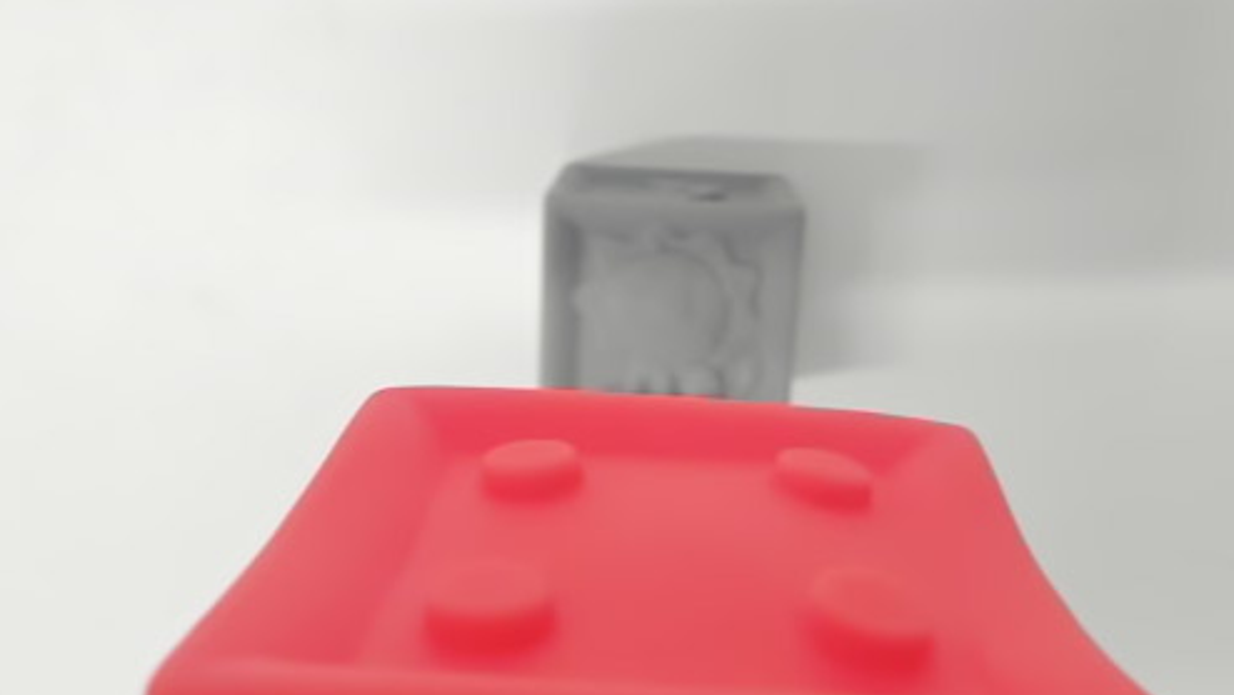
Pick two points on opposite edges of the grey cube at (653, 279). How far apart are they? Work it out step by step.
Physical span: about 5.3 cm
Edges: (545, 273), (795, 289)
Span in the image = sqrt((795 - 545)^2 + (289 - 273)^2) = 251 px
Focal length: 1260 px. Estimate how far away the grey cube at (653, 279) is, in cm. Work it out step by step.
Depth = focal length * physical span / span in the image = 1260 * 5.3 / 251 = 26.6 cm
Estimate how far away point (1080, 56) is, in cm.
30.3
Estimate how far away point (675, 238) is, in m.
0.265
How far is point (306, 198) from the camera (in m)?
0.314
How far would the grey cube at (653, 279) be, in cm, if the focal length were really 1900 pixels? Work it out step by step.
Depth = focal length * physical span / span in the image = 1900 * 5.3 / 251 = 40.1 cm
